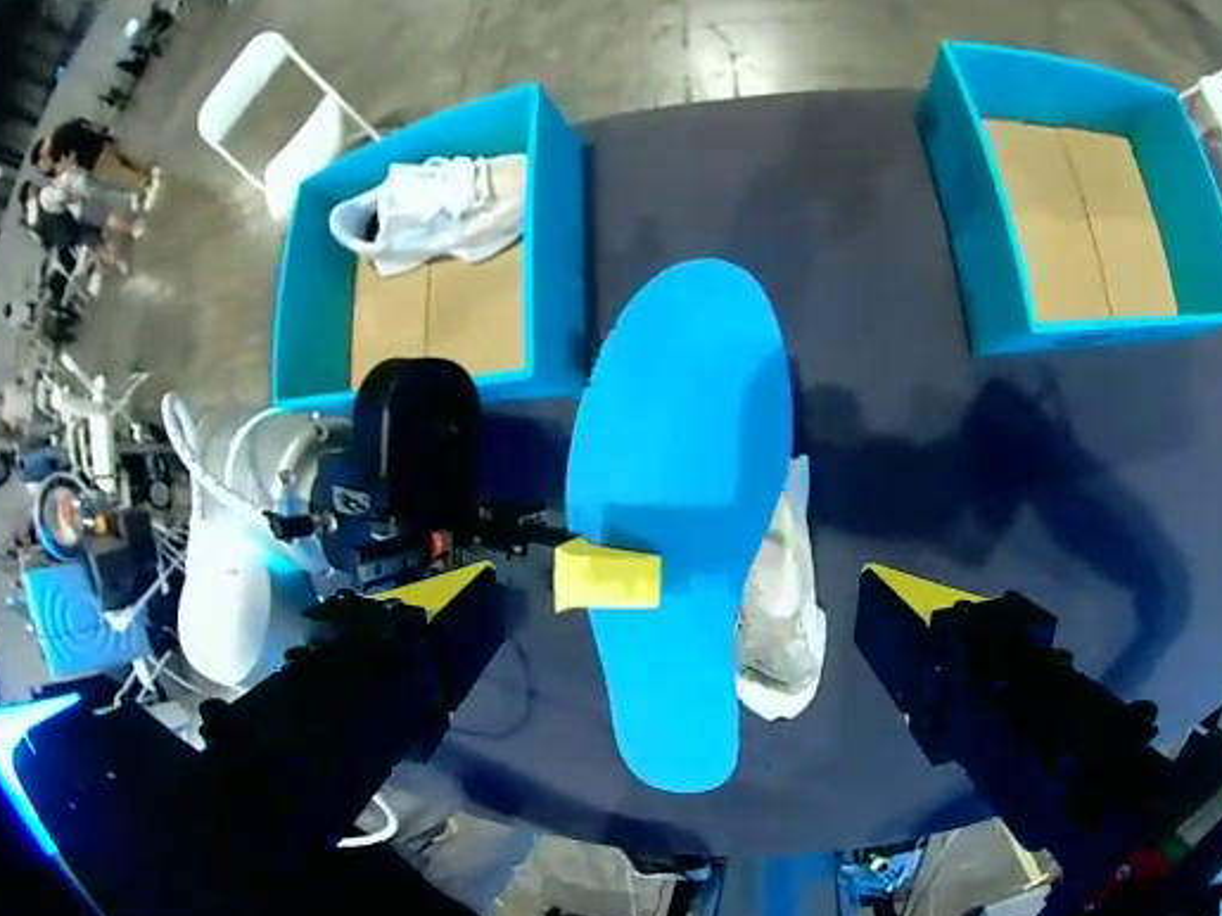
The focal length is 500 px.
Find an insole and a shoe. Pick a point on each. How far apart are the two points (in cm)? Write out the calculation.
Insole: at (686, 449), depth ≈ 19.1 cm
Shoe: at (786, 613), depth ≈ 39.1 cm
Offset across the image ≈ 18.9 cm
Depth offset = 39.1 − 19.1 = 20.0 cm
Straight-line distance = √(offset across the image² + depth offset²) = √(18.9² + 20.0²) = 27.5 cm
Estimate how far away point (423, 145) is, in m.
0.460
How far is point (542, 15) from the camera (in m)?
1.485
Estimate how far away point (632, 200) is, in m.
0.535
